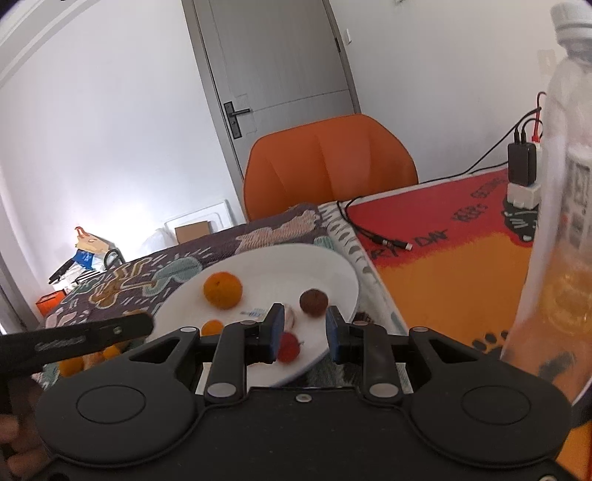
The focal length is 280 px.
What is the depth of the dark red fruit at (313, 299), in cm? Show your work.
Real span ~ 2.5 cm
Edges: (308, 315), (318, 289)
Span in the image = sqrt((318 - 308)**2 + (315 - 289)**2) = 28 px
Distance from the camera = focal length * real span / span in the image = 280 * 2.5 / 28 = 25.0 cm
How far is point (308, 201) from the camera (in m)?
0.772
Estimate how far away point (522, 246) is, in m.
0.263
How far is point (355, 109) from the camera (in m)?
1.583
